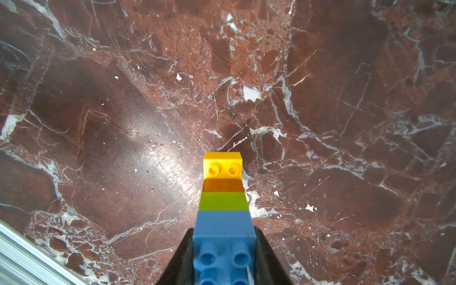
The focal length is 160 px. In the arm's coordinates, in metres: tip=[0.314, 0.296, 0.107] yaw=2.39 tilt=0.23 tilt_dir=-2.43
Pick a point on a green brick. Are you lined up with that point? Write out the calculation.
Green brick: pixel (216, 201)
Going straight down, the gripper lands at: (224, 234)
Gap right in the image ~ -0.005 m
Gap up in the image ~ 0.011 m
Image right, in the arm's axes = (cos(yaw), sin(yaw)) = (cos(2.39), sin(2.39)) = (-0.731, 0.683)
Image up, in the arm's axes = (-sin(yaw), cos(yaw)) = (-0.683, -0.731)
Move = gap right * image right + gap up * image up = -0.005 * (-0.731, 0.683) + 0.011 * (-0.683, -0.731) = (-0.004, -0.011) m
Goal = tip + move = (0.314, 0.296) + (-0.004, -0.011) = (0.310, 0.285) m
Length of the move = sqrt((-0.004)**2 + (-0.011)**2) = 0.012 m
Lined up (within 0.02 m)? 0.012 < 0.02, so yes
